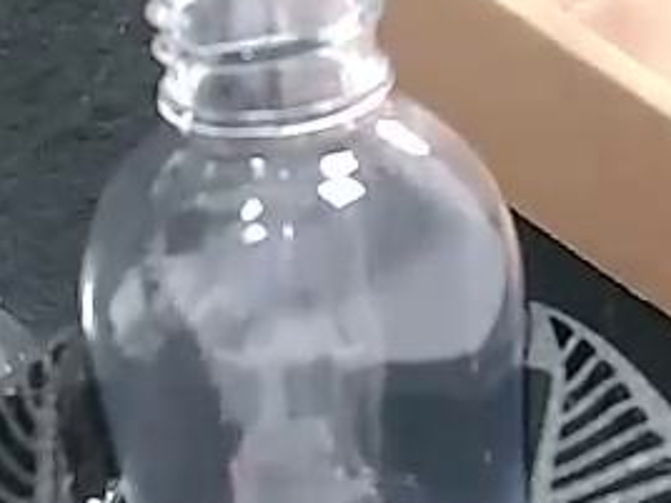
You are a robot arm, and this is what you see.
- lens-to-surface at (669, 183) distance (cm): 23.6
- camera-to-surface at (23, 183) distance (cm): 23.2
- depth to the surface at (604, 319) (cm): 25.1
- the surface at (562, 103) to the surface at (669, 183) dist (cm): 2.7
- distance camera to the surface at (28, 223) (cm): 22.8
- distance from the surface at (28, 223) to the surface at (604, 319) (cm): 12.4
- the surface at (562, 103) depth (cm): 23.7
- range to the surface at (604, 221) (cm): 25.3
